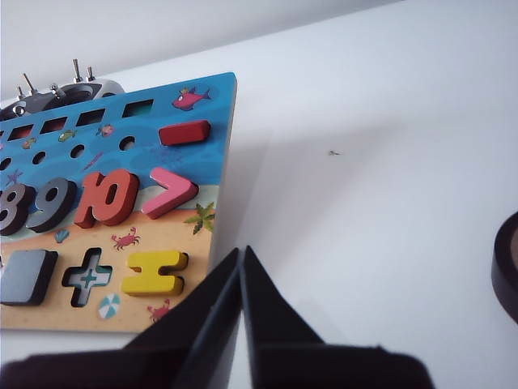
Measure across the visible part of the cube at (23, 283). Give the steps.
Physical span ≈ 3.5 cm
Edge pixels: (17, 305), (34, 251)
Span in pixels = √((34 - 17)² + (305 - 251)²) = 57 px
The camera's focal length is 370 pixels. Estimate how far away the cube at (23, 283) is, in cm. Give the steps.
Distance = focal length × physical span / span in pixels = 370 × 3.5 / 57 = 22.7 cm
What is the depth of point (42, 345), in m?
0.227
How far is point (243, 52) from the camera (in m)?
0.497
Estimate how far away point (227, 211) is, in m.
0.274
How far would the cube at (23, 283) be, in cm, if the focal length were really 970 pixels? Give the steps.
Distance = focal length × physical span / span in pixels = 970 × 3.5 / 57 = 59.6 cm
